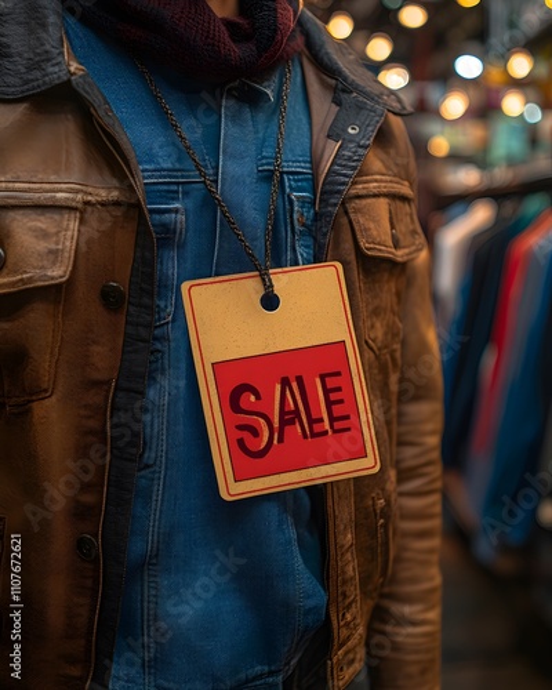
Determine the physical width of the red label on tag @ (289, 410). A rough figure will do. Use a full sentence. The span of the red label on tag @ (289, 410) from edge to edge is 109 millimetres.
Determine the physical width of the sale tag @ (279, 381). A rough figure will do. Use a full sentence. The span of the sale tag @ (279, 381) from edge to edge is 133 millimetres.
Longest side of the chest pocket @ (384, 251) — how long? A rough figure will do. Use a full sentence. A ruler laid along the chest pocket @ (384, 251) would read about 158 millimetres.
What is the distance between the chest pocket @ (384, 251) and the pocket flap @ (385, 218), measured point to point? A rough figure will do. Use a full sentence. Between the chest pocket @ (384, 251) and the pocket flap @ (385, 218), the distance is 32 millimetres.
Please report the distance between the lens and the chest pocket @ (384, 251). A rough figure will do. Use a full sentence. The image puts the chest pocket @ (384, 251) at a depth of 1069 millimetres.
